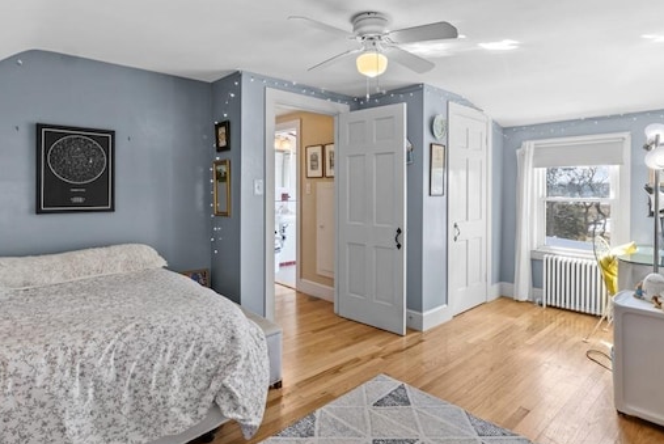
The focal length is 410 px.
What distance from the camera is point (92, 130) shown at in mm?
3231

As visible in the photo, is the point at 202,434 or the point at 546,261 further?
the point at 546,261

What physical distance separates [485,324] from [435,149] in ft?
5.99

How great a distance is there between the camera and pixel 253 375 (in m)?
2.17

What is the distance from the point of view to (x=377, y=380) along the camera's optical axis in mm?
2857

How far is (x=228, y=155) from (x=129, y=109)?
84 centimetres

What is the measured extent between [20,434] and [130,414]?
0.38m

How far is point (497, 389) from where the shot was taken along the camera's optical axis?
2.71 metres

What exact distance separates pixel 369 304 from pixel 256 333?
6.26ft

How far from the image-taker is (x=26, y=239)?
9.93 feet

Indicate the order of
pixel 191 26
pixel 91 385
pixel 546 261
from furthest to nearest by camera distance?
pixel 546 261
pixel 191 26
pixel 91 385

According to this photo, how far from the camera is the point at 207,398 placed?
2.05 meters

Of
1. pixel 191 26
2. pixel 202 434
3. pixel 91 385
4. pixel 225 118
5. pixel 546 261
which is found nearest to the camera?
pixel 91 385

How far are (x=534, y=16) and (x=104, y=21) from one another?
8.17 ft

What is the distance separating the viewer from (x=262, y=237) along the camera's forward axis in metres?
3.62

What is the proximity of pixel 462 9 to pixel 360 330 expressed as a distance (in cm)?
283

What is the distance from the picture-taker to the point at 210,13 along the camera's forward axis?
2359 millimetres

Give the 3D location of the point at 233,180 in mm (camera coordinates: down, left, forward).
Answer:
(-358, 836, 3560)

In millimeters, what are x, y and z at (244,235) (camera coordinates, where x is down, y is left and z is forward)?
(114, 738, 3512)

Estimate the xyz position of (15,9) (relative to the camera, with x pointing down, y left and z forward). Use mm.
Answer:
(-1060, 1579, 2147)

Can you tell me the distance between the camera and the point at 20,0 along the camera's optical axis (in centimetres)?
205

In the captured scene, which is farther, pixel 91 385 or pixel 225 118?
pixel 225 118
